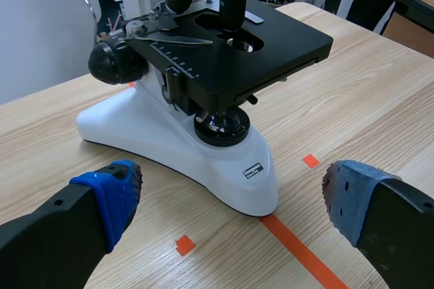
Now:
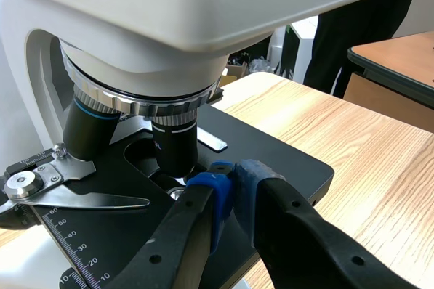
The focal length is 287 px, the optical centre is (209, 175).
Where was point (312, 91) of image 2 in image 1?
[347, 23]
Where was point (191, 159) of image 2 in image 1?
[241, 17]
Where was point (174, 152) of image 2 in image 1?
[232, 11]
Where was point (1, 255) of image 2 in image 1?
[89, 112]
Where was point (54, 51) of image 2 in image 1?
out of view
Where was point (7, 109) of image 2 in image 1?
[56, 30]
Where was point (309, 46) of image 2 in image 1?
out of view
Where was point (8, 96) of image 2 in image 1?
[57, 17]
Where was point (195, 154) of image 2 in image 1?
[244, 17]
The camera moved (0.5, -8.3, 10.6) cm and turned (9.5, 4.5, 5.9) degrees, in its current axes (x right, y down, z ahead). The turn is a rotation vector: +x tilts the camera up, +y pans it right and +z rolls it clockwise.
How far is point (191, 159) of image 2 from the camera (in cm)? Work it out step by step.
Match in image 1: (241, 17)
Lens distortion: small
With the camera's turn undone = (241, 17) rotated by (-9.5, -4.5, -5.9) degrees = (204, 74)
Parallax in y = 74 - 159 = -85 px
Pixels from centre = 74 - 175 = -101 px
Depth = (focal length * move down - pixels from centre * move ahead) / parallax = (287 * (-8.3) - (-101) * 10.6) / (-85) = (-2382.1 - (-1070.6)) / (-85) = -1311.5 / (-85) = 15.4 cm
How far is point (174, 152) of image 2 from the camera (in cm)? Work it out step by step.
Match in image 1: (232, 11)
Lens distortion: small
With the camera's turn undone = (232, 11) rotated by (-9.5, -4.5, -5.9) degrees = (195, 69)
Parallax in y = 69 - 152 = -83 px
Pixels from centre = 69 - 175 = -106 px
Depth = (focal length * move down - pixels from centre * move ahead) / parallax = (287 * (-8.3) - (-106) * 10.6) / (-83) = (-2382.1 - (-1123.6)) / (-83) = -1258.5 / (-83) = 15.2 cm
